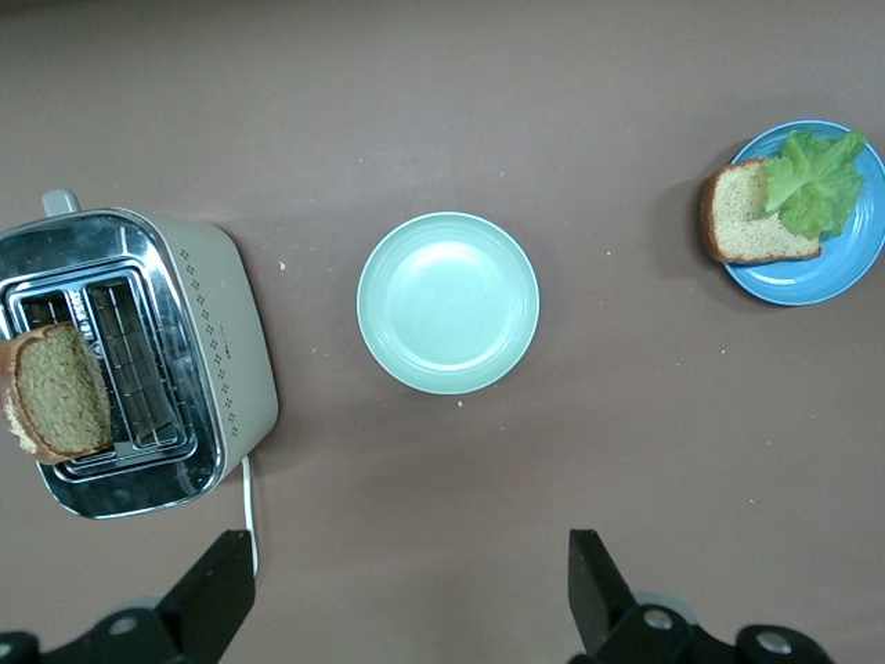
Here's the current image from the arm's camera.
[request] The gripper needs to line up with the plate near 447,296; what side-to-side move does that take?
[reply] 1.0 cm to the right
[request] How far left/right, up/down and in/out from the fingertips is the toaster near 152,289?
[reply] 22.1 cm to the left; 7.7 cm up; 26.1 cm forward
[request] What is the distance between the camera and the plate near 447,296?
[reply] 59.9 cm
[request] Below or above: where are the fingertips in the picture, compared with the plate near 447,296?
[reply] Below
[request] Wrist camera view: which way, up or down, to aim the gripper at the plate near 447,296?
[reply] Up
